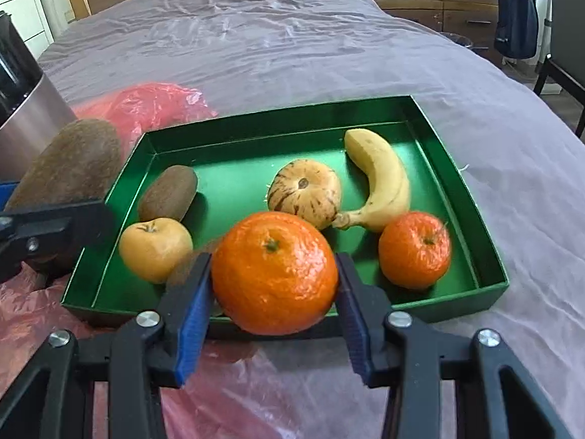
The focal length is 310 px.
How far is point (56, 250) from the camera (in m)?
0.090
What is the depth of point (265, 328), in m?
0.094
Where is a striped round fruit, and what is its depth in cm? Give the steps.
Location: (305, 191)
Endpoints: (274, 177), (340, 204)
Size in pixels = sqrt((340 - 274)**2 + (204 - 177)**2) = 71 px
True size ~ 5.0 cm
Distance from the camera = focal length * true size / size in pixels = 310 * 5.0 / 71 = 21.8 cm
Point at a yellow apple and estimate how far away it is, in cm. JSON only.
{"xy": [155, 250], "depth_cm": 19.4}
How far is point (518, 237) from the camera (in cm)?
17.4
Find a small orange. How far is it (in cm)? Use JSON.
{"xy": [415, 248], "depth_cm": 16.2}
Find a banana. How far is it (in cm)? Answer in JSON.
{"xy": [381, 179], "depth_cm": 21.6}
